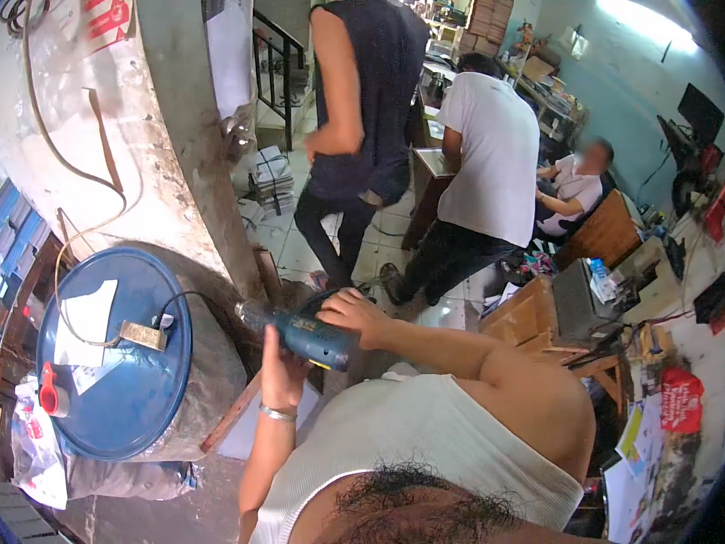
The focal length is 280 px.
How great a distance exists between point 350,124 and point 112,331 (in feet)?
2.390

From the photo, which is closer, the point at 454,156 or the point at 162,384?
the point at 162,384

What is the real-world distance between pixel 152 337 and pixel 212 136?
0.431 metres

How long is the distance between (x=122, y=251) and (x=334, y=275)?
2.815 ft

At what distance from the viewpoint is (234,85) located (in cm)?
40.3

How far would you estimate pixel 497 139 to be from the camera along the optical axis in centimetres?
73.3

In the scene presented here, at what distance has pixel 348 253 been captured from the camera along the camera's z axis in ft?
3.910

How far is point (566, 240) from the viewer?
1.238 meters

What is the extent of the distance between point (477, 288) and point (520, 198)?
0.938 metres

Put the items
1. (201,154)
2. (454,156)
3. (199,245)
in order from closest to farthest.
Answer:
1. (201,154)
2. (199,245)
3. (454,156)

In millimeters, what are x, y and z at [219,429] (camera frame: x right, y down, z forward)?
(-421, 481, 673)

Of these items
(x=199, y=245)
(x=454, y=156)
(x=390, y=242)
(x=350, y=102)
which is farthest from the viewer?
(x=390, y=242)

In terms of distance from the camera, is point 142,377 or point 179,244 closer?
point 142,377

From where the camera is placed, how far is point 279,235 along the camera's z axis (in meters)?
1.645

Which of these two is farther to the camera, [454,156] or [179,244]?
[454,156]

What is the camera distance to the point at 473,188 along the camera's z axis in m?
0.787

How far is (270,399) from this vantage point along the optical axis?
39.8 centimetres

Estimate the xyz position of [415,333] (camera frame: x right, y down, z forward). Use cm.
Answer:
(9.5, 10.8, 47.9)

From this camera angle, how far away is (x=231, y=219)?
64.3cm

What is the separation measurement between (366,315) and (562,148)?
2315 mm

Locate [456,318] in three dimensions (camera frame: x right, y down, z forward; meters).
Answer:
(0.536, 0.262, 1.520)

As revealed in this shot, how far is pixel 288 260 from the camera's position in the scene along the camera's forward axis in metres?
1.598

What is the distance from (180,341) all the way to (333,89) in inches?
24.31
